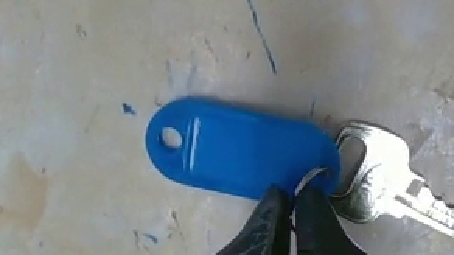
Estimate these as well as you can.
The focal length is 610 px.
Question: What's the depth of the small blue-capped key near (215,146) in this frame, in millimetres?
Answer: Roughly 150 mm.

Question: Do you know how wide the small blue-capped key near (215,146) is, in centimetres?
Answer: About 2.2 cm, judging by the image.

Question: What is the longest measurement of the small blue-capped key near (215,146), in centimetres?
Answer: Best guess, 4.9 cm.

